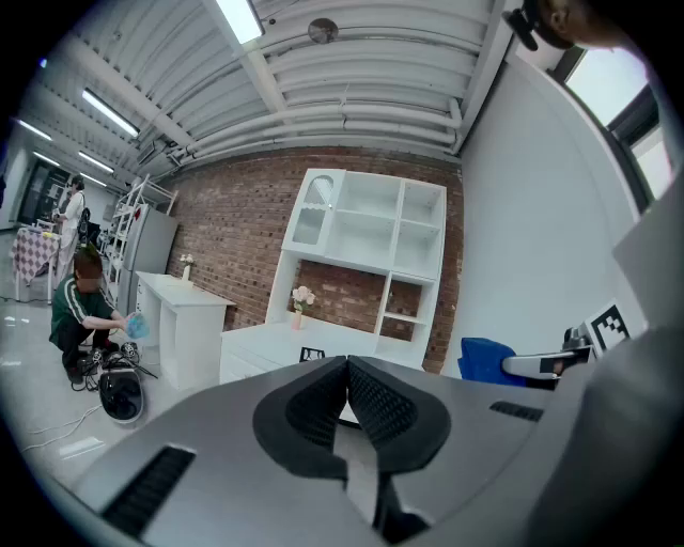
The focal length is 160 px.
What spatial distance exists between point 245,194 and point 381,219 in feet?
5.08

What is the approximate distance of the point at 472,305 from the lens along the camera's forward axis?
917 millimetres

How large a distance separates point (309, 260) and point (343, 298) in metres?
0.39

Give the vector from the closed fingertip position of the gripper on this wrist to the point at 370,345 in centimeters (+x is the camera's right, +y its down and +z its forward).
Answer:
(16.4, 42.8, 93.7)

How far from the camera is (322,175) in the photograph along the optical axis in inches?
41.36

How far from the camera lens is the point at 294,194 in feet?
4.71

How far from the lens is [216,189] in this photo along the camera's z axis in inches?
64.72

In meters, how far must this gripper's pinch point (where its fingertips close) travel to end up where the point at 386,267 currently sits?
0.84

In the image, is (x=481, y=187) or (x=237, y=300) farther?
(x=237, y=300)

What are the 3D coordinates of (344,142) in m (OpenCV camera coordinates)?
(-0.003, -1.397, 1.428)

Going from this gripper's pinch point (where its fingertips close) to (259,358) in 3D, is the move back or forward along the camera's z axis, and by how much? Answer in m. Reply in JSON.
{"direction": "forward", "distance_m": 0.474}

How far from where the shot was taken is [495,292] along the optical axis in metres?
0.73

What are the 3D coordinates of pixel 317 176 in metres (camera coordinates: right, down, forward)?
(-0.195, -0.711, 1.058)

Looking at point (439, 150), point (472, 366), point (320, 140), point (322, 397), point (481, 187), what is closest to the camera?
point (322, 397)

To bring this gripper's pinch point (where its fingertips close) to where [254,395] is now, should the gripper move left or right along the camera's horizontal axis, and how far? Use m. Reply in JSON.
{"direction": "left", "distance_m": 0.049}

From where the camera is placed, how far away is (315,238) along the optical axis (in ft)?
3.27

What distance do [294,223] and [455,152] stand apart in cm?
157.1

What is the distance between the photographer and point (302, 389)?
67 millimetres

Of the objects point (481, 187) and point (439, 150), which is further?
point (439, 150)

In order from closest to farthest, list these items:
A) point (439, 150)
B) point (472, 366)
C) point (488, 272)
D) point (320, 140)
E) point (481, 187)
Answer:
point (472, 366) → point (488, 272) → point (481, 187) → point (439, 150) → point (320, 140)

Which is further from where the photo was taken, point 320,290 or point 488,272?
point 320,290

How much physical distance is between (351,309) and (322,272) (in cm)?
36.7

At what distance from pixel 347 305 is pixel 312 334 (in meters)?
0.35

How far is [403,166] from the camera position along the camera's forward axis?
132.6 cm

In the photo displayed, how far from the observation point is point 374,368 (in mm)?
92

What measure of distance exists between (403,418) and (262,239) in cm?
163.4

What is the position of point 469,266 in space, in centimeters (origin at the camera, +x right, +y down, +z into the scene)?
(93.1, -6.4, 103.9)
